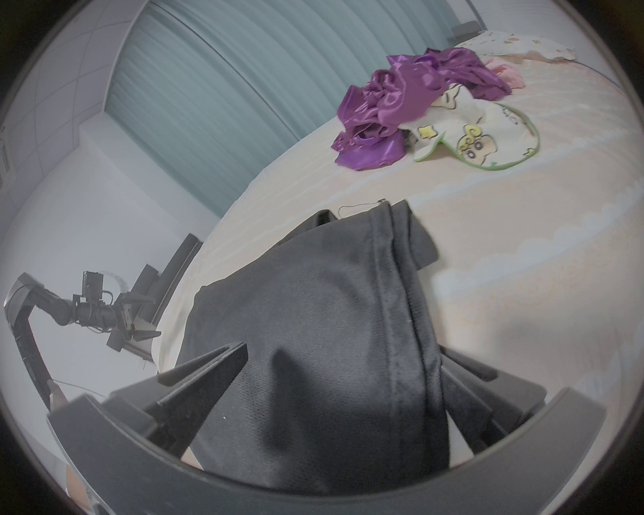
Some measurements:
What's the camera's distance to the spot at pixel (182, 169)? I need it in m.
I'd say 1.655 m.

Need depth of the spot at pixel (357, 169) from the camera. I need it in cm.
Approximately 22.3 cm.

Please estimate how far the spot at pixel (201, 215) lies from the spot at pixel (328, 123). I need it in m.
The distance is about 2.091 m.

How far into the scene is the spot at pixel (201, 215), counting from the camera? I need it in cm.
The camera is 205.6 cm from the spot at pixel (201, 215).

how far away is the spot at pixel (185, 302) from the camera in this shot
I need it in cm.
Approximately 41.1 cm.

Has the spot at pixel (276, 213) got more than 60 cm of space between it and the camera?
no

